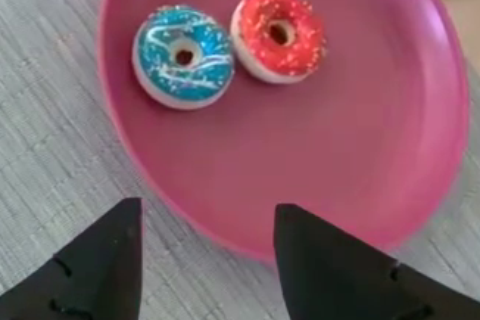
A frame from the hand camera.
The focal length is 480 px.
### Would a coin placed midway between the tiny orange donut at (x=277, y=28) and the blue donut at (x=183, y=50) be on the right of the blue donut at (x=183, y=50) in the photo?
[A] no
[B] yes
B

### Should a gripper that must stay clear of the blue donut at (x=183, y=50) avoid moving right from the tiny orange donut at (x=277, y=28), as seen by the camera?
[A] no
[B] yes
A

